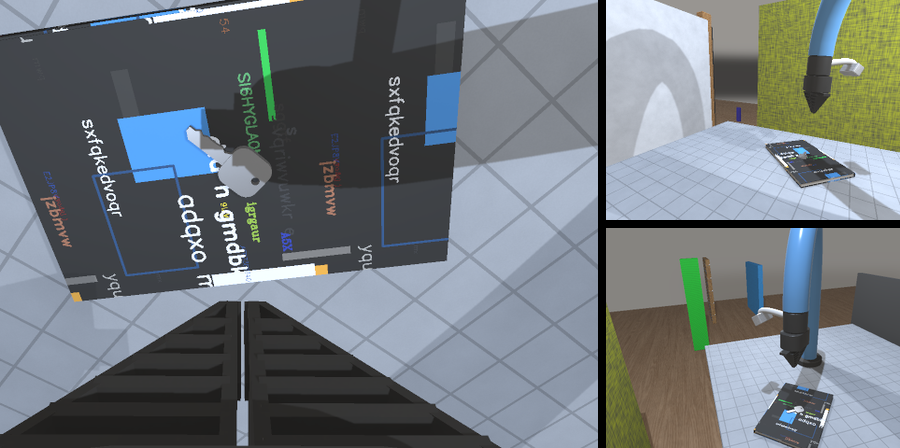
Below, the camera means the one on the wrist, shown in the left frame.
Query: In the direction the gripper is pointing, how far off is the key near (235, 165)? No need to be exact. Reply in plain English.
Result: 116 mm forward.
Query: Which direction and how far sideways to align the fingertips with the key near (235, 165)? No need to be exact. Reply in plain English.
Result: My estimate is 3 mm to the left.
